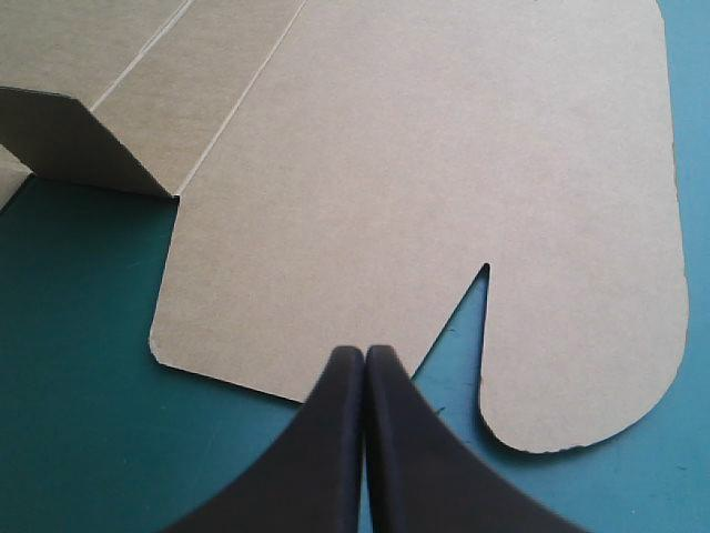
What's the depth to the surface at (344, 173)?
Options: 0.191 m | 0.313 m
Answer: 0.313 m
Need depth of the surface at (630, 248) from the camera.
Options: 0.521 m | 0.278 m | 0.977 m
Answer: 0.278 m
Okay, the surface at (320, 220) versus the surface at (294, 46): which one's closer to the camera?
Options: the surface at (294, 46) | the surface at (320, 220)
Answer: the surface at (320, 220)
